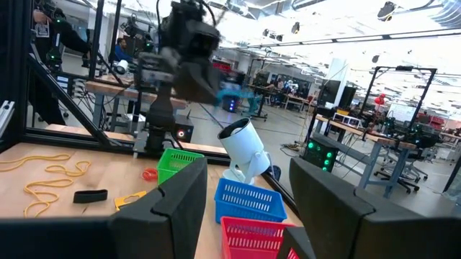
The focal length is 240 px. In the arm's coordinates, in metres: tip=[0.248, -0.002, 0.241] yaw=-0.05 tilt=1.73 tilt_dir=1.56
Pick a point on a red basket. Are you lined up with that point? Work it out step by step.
Red basket: pixel (252, 237)
Going straight down, the gripper lands: below the image
Offset right in the image ≈ 0.086 m
Offset up in the image ≈ 0.282 m
Image right, in the arm's axes = (cos(yaw), sin(yaw)) = (cos(-0.05), sin(-0.05)) = (0.999, -0.050)
Image up, in the arm's axes = (-sin(yaw), cos(yaw)) = (0.050, 0.999)
Move = offset right × image right + offset up × image up = 0.086 × (0.999, -0.050) + 0.282 × (0.050, 0.999) = (0.100, 0.277) m
Goal = tip + move = (0.248, -0.002) + (0.100, 0.277) = (0.348, 0.275) m
Distance to move = √(0.100² + 0.277²) = 0.294 m
Lined up (within 0.02 m)? 0.294 ≥ 0.02, so no
